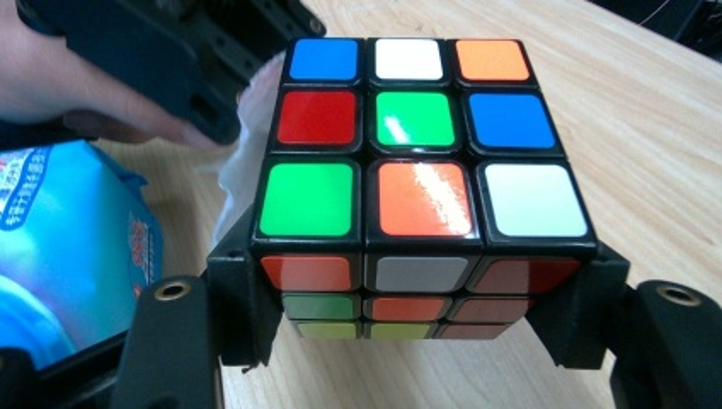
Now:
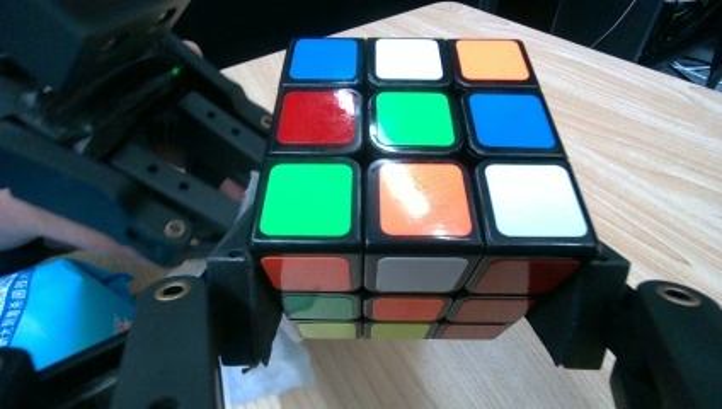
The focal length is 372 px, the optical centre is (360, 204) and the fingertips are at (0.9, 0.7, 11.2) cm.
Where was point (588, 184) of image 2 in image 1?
[620, 157]
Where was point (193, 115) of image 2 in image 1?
[252, 1]
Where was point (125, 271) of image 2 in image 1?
[139, 173]
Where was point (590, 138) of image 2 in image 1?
[626, 112]
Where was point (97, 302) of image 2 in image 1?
[114, 196]
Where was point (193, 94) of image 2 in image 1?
out of view
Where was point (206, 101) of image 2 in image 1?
out of view
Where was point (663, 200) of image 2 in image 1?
[694, 180]
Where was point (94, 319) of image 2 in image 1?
[110, 210]
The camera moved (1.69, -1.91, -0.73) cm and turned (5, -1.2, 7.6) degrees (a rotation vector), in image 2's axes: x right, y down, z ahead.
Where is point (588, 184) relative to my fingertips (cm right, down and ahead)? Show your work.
Match in image 1: (620, 157)
Lens distortion: small
Without the rotation = (620, 157) rotated by (-5, 1.2, -7.6) degrees = (622, 155)
Disparity in x = 622 − 588 = 34 px
Pixels from centre = 622 − 360 = 262 px
Depth = (focal length × move right − pixels from centre × move ahead) / disparity = (372 × 1.69 − 262 × (-0.73)) / 34 = (628.68 − (-191.26)) / 34 = 819.94 / 34 = 24.1 cm
Right of the camera = (x − centre x) × depth / focal length = (588 − 360) × 24.1 / 372 = 14.8 cm
Down from the camera = (y − centre y) × depth / focal length = (184 − 204) × 24.1 / 372 = -1.3 cm
Offset = (right, down, depth) − fingertips = (14.8, -1.3, 24.1) − (0.9, 0.7, 11.2) = (13.9, -2.0, 12.9) cm
Is that point where the fingertips would close? no
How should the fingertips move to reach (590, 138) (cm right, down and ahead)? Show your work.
Match in image 1: (626, 112)
Lens distortion: small
Without the rotation = (626, 112) rotated by (-5, 1.2, -7.6) degrees = (620, 110)
Disparity in x = 620 − 590 = 30 px
Pixels from centre = 620 − 360 = 260 px
Depth = (focal length × move right − pixels from centre × move ahead) / disparity = (372 × 1.69 − 260 × (-0.73)) / 30 = (628.68 − (-189.8)) / 30 = 818.48 / 30 = 27.3 cm
Right of the camera = (x − centre x) × depth / focal length = (590 − 360) × 27.3 / 372 = 16.9 cm
Down from the camera = (y − centre y) × depth / focal length = (138 − 204) × 27.3 / 372 = -4.8 cm
Offset = (right, down, depth) − fingertips = (16.9, -4.8, 27.3) − (0.9, 0.7, 11.2) = (16.0, -5.5, 16.1) cm
Is that point where the fingertips would close? no
